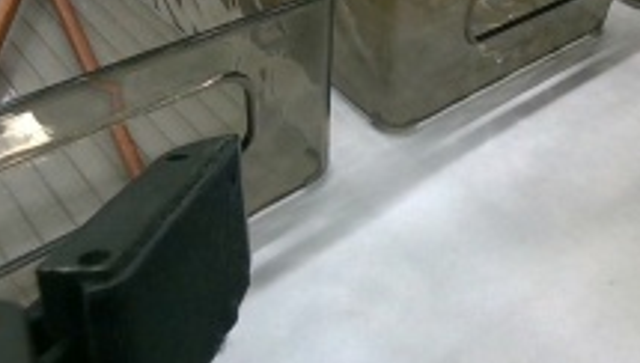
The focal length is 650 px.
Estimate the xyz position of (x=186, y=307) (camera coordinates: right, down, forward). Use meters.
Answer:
(-0.015, 0.015, 0.081)

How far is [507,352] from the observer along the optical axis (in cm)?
18.8

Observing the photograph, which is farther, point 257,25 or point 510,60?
point 510,60

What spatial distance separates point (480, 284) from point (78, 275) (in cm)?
15.8

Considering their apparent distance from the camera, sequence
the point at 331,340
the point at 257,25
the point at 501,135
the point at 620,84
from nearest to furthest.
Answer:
1. the point at 257,25
2. the point at 331,340
3. the point at 501,135
4. the point at 620,84

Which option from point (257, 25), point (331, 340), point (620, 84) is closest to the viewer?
point (257, 25)

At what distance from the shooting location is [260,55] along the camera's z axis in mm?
180

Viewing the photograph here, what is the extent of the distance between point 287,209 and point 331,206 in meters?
0.015

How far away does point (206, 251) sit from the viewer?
0.283 ft

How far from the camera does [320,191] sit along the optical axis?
0.233m

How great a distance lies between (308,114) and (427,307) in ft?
0.234

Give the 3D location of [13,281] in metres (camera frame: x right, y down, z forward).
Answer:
(-0.073, 0.024, 0.175)

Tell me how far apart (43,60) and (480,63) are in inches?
7.02

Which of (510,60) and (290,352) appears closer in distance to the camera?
(290,352)

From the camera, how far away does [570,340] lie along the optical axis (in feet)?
0.620

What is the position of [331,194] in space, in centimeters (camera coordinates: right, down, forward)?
(0.5, 0.4, 23.2)

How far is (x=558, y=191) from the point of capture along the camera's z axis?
0.232m

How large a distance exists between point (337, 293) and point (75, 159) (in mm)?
105

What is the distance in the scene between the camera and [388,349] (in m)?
0.190

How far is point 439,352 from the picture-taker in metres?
0.188

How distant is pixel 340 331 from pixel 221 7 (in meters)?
0.131

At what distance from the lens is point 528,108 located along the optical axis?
266 millimetres
